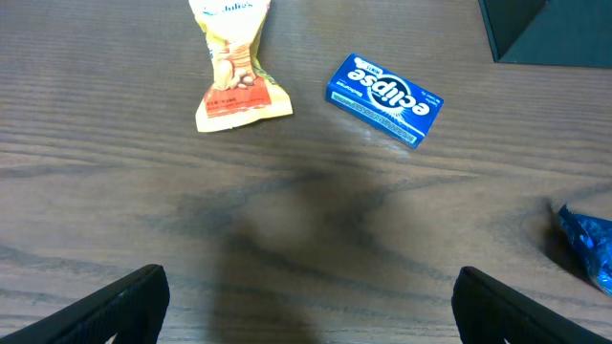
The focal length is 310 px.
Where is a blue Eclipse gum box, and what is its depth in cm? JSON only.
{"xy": [373, 94], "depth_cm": 21.6}
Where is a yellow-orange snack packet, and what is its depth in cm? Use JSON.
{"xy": [245, 96], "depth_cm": 21.0}
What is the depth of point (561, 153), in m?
0.230
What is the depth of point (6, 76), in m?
0.236
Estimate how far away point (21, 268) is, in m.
0.184
